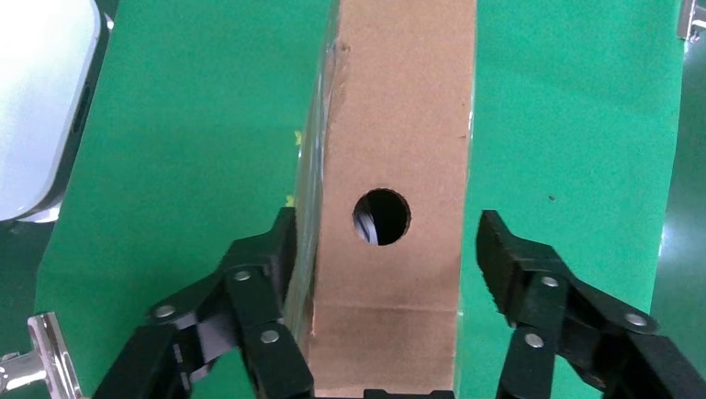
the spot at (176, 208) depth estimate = 346 mm
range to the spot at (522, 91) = 385 mm
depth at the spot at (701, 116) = 403 mm
